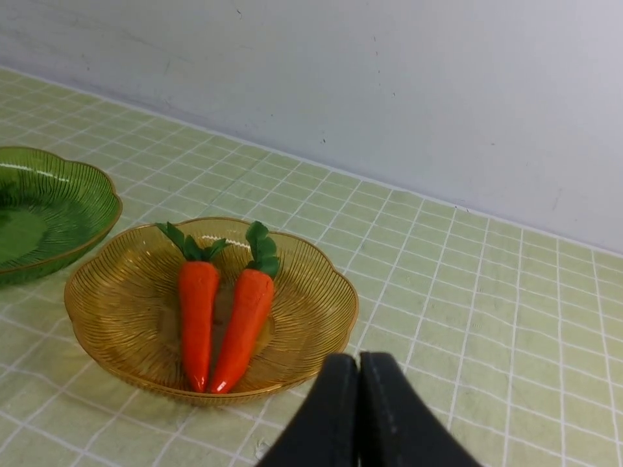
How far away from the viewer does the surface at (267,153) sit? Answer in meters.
0.903 meters
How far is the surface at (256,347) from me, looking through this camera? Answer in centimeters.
52.9 centimeters
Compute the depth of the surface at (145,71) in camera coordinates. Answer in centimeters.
93.9 centimeters
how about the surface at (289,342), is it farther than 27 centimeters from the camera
Yes
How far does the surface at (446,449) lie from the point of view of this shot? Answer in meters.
0.078 meters
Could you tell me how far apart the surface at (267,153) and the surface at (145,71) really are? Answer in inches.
9.2 inches
